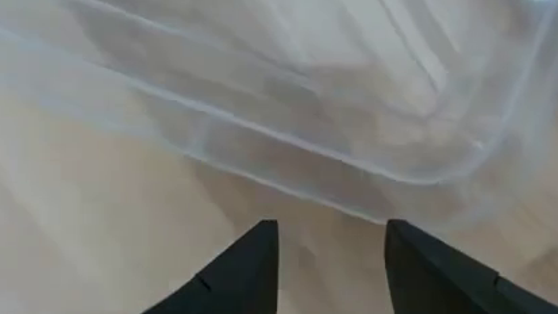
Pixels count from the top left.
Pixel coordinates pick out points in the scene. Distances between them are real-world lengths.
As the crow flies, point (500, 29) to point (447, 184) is 0.05 m.
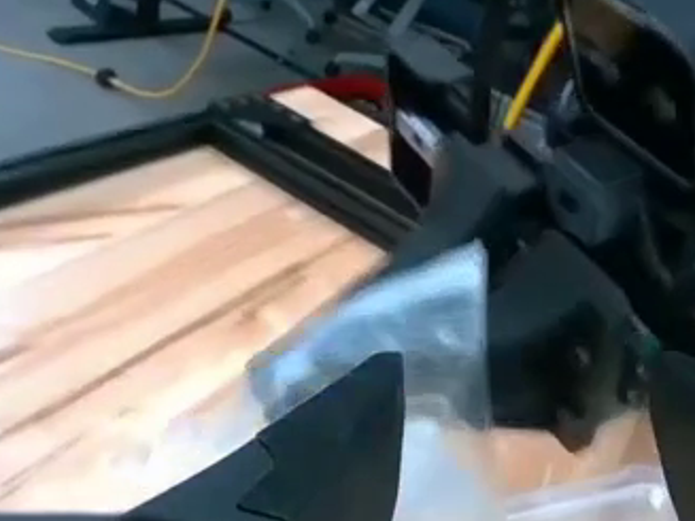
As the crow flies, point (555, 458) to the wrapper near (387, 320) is 0.27 m.
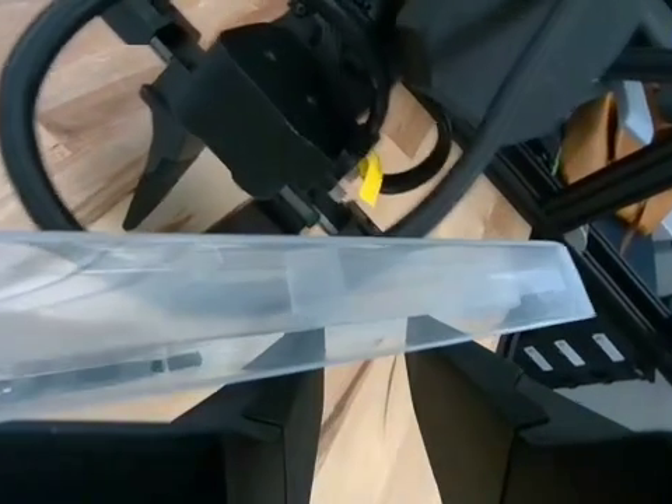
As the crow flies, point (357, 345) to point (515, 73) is 0.08 m.
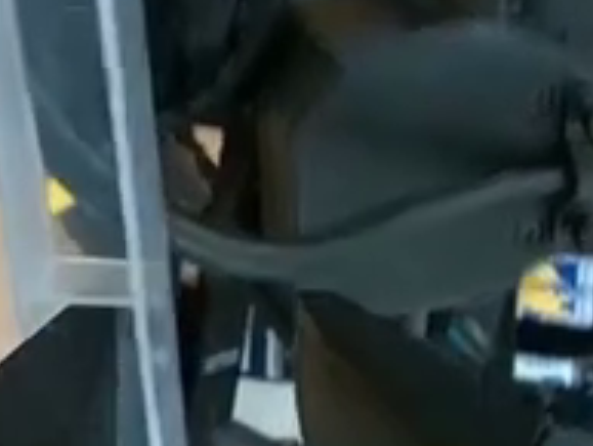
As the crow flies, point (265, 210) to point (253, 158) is 0.01 m.
